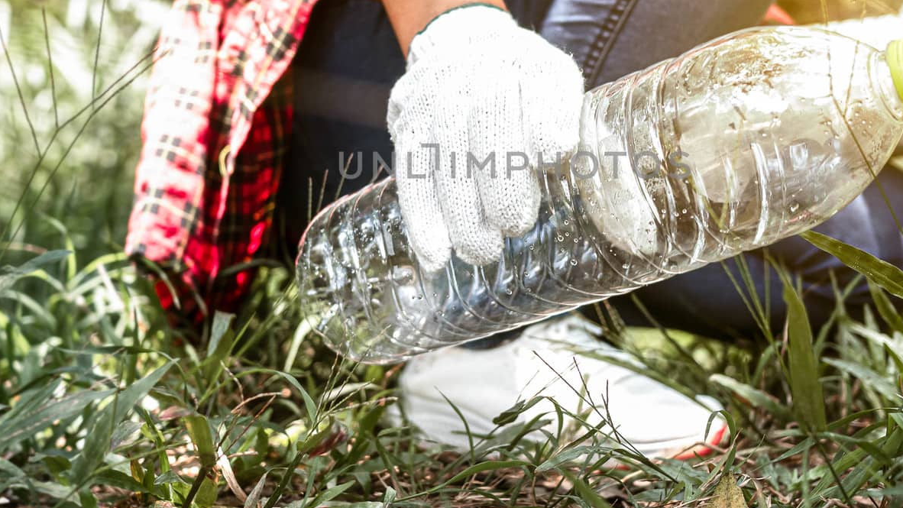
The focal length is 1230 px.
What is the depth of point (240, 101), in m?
0.72
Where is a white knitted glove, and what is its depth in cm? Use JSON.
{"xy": [477, 131], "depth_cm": 55.8}
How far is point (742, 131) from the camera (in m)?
0.64
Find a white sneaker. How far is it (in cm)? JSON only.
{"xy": [561, 381], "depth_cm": 66.6}
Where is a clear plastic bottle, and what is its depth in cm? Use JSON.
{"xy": [649, 218], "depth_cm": 65.2}
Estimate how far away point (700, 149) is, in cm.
64.6
